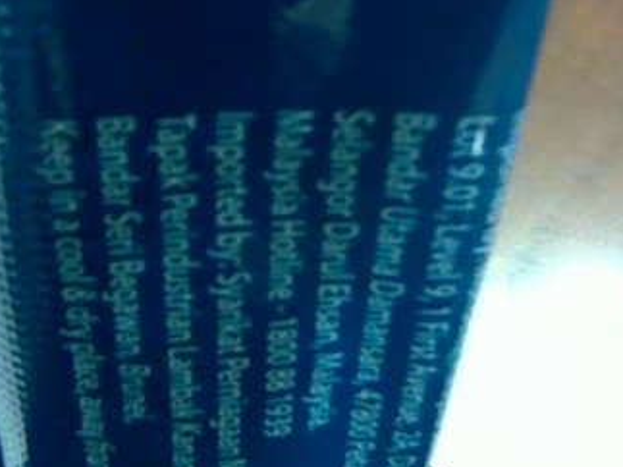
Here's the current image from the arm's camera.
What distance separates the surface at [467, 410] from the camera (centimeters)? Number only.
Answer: 17.8
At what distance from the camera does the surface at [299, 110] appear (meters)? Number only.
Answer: 0.050
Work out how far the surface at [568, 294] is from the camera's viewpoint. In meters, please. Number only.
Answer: 0.160
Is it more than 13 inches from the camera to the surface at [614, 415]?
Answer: No
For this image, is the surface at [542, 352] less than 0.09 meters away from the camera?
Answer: No
